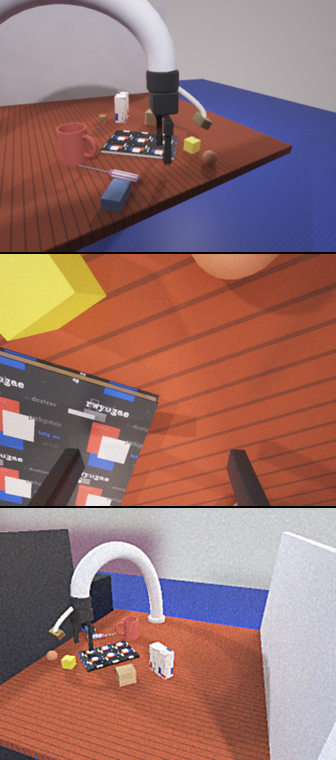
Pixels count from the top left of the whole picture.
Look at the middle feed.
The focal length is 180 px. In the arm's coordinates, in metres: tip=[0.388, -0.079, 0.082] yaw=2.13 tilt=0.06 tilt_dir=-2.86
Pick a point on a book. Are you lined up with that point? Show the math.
Book: pixel (68, 419)
Going straight down, the gripper lands at: (156, 432)
Gap right in the picture ~ -0.055 m
Gap up in the picture ~ 0.019 m
Picture right, in the arm's axes = (cos(yaw), sin(yaw)) = (cos(2.13), sin(2.13)) = (-0.531, 0.848)
Picture up, in the arm's axes = (-sin(yaw), cos(yaw)) = (-0.848, -0.531)
Move = gap right * picture right + gap up * picture up = -0.055 * (-0.531, 0.848) + 0.019 * (-0.848, -0.531) = (0.013, -0.057) m
Goal = tip + move = (0.388, -0.079) + (0.013, -0.057) = (0.401, -0.136) m
Length of the move = sqrt(0.013**2 + (-0.057)**2) = 0.058 m
Lined up (within 0.02 m)? 0.058 >= 0.02, so no
